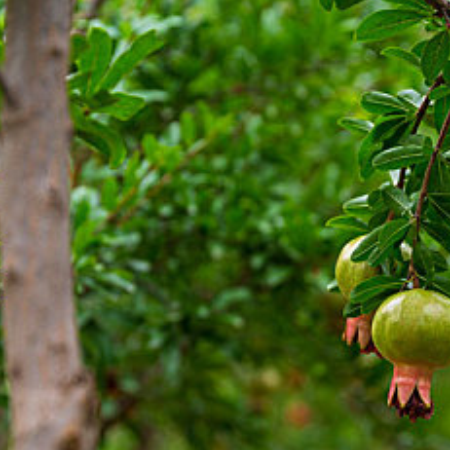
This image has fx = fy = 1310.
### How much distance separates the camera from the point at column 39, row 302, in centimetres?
about 55 cm

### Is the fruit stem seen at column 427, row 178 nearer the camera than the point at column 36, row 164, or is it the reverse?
the point at column 36, row 164

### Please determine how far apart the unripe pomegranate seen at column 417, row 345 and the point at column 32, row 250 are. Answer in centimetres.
about 19 cm

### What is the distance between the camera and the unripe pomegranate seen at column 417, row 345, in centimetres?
about 63 cm

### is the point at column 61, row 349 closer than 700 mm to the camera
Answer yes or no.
yes

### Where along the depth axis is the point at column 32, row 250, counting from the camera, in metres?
about 0.55 m

